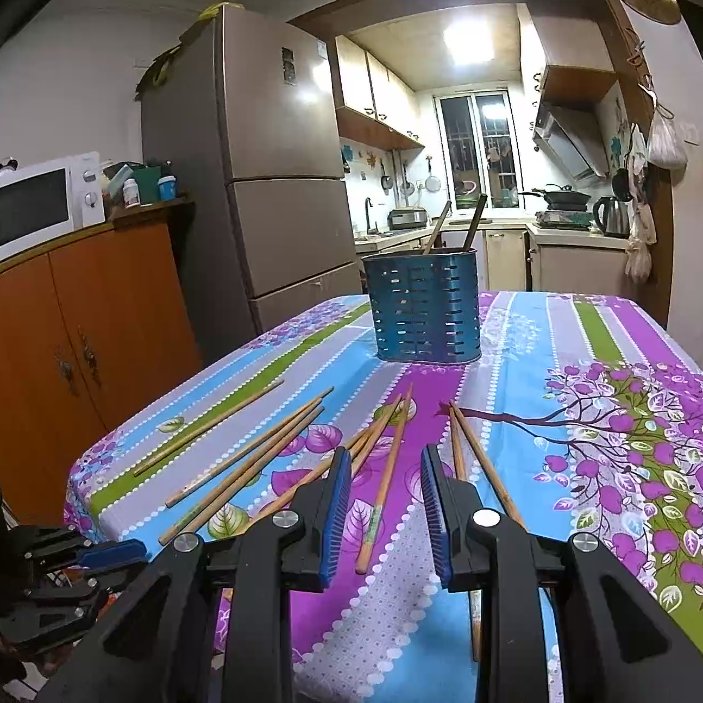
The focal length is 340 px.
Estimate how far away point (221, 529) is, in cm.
21.1
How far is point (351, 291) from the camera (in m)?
1.289
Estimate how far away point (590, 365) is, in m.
0.352
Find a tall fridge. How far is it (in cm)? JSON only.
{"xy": [242, 118], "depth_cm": 69.4}
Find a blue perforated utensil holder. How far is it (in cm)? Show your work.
Pixel: (422, 296)
Edge pixels: (419, 253), (427, 362)
Size in the image = sqrt((427 - 419)^2 + (362 - 253)^2) = 109 px
Real size ≈ 13.8 cm
Depth = focal length * real size / size in the image = 340 * 13.8 / 109 = 43.0 cm
